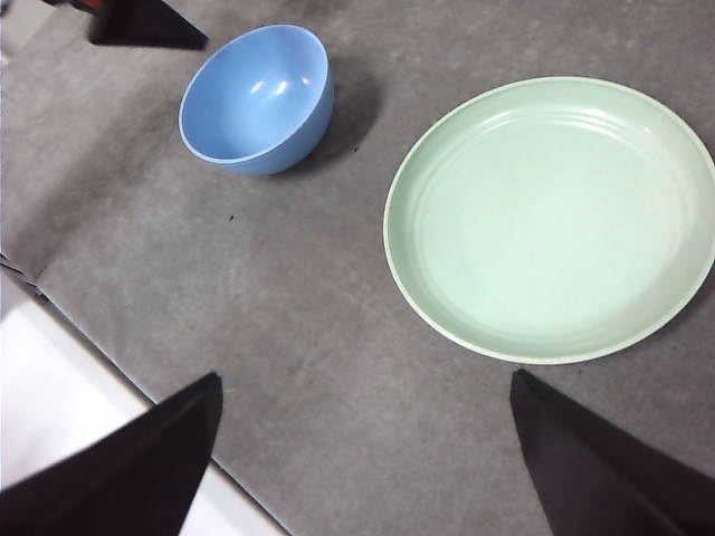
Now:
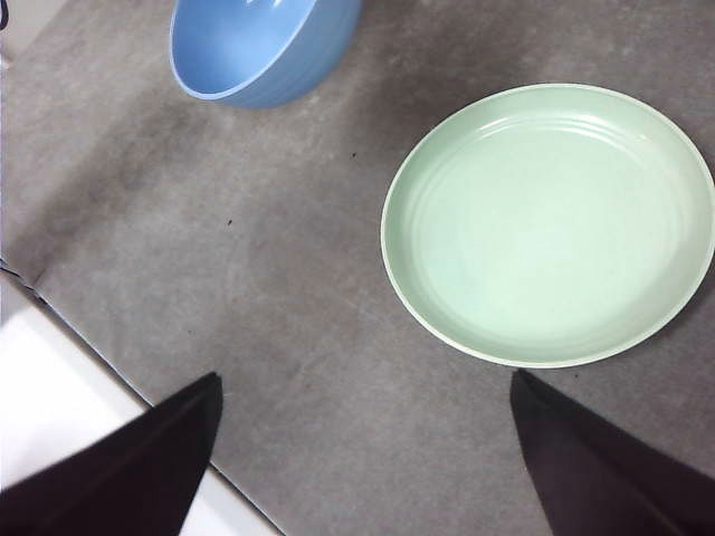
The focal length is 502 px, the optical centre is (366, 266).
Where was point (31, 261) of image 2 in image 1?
[33, 257]
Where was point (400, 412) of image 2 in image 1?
[403, 408]
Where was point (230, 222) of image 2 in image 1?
[232, 218]
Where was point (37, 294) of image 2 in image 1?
[39, 290]
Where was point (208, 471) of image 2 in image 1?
[209, 469]
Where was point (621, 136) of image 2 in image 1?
[625, 130]
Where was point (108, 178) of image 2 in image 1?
[109, 173]
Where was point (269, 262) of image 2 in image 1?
[271, 258]
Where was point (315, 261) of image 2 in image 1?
[317, 257]
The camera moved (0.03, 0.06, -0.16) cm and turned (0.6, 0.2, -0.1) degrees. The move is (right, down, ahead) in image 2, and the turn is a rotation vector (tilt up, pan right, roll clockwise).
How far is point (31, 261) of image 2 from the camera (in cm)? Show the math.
In image 1: (33, 257)
Lens distortion: small
Without the rotation = (33, 257) rotated by (-0.6, -0.2, 0.1) degrees = (31, 262)
Disparity in y = 262 - 261 = 1 px, too small to triangulate
Depth ~ 50.6 cm
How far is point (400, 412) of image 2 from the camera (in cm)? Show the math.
In image 1: (403, 408)
Lens distortion: small
Without the rotation = (403, 408) rotated by (-0.6, -0.2, 0.1) degrees = (401, 414)
Disparity in y = 414 - 412 = 2 px, too small to triangulate
Depth ~ 32.5 cm
